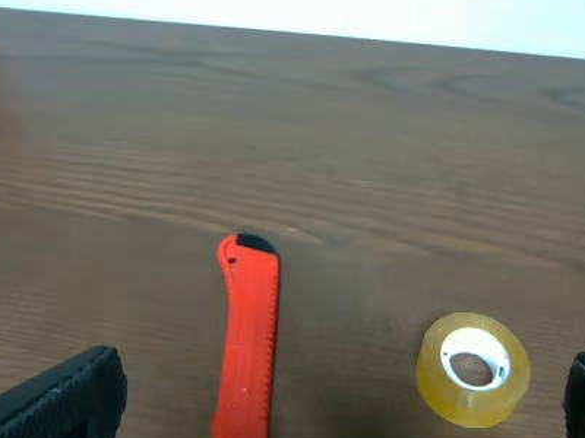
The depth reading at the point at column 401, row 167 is 37.6 cm.
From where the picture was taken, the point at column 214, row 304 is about 28.4 cm away.
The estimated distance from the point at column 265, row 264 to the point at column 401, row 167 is 15.6 cm.
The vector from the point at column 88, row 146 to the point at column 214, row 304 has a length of 20.2 cm.
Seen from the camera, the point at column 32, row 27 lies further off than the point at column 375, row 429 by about 36.4 cm.
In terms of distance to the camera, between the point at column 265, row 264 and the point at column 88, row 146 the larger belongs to the point at column 88, row 146.
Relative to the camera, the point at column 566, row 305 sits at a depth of 27.3 cm.
